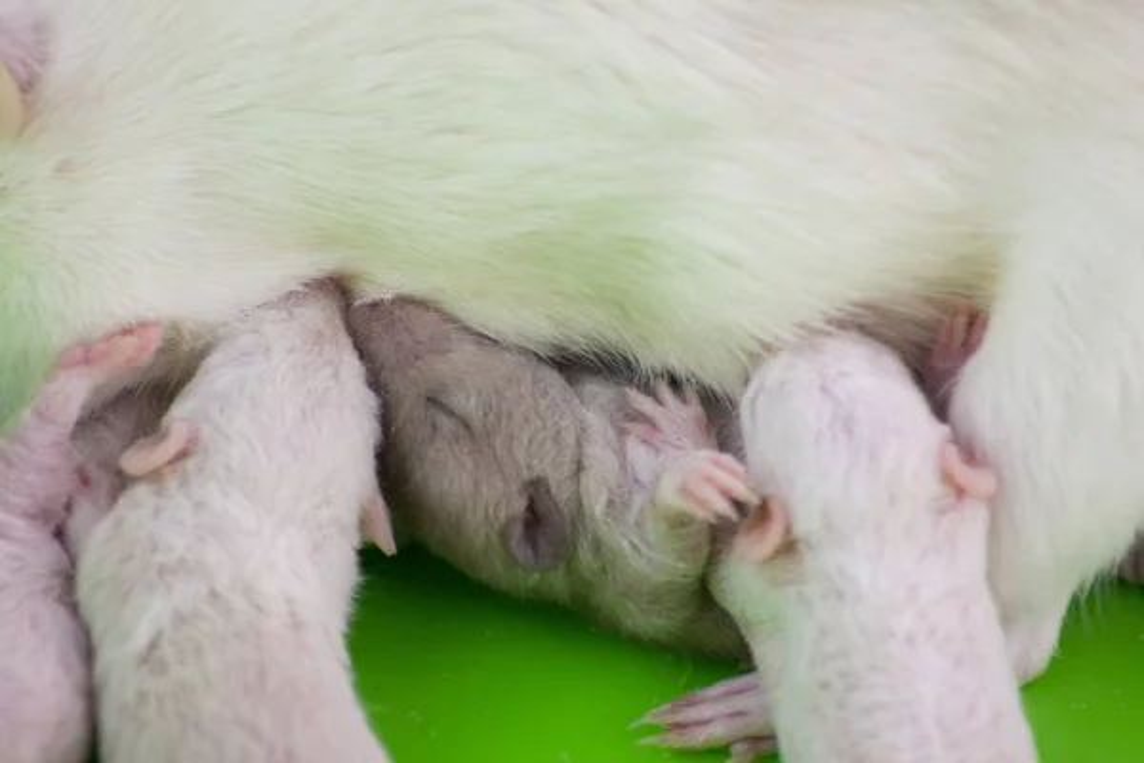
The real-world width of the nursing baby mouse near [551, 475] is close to 2.5 centimeters.
